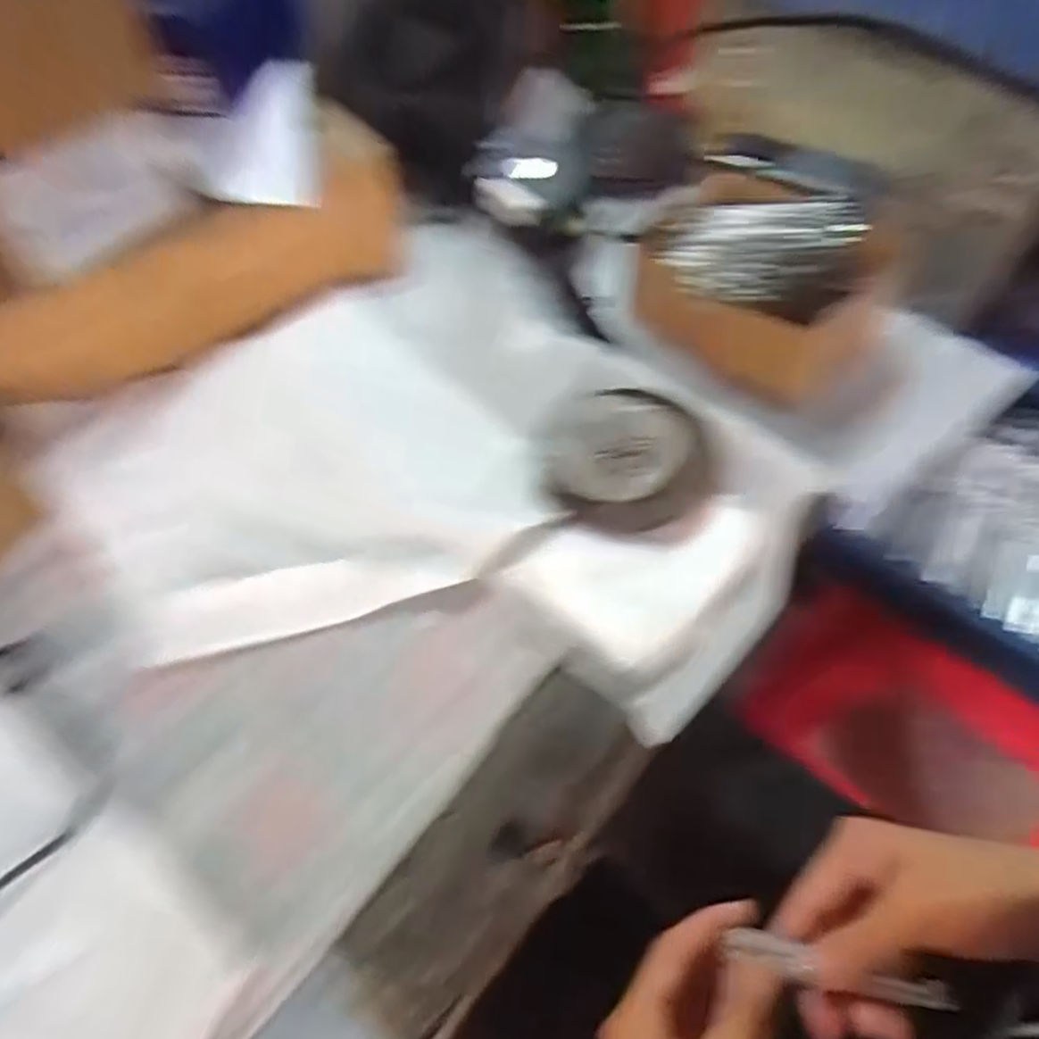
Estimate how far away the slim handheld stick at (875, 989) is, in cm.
32.4
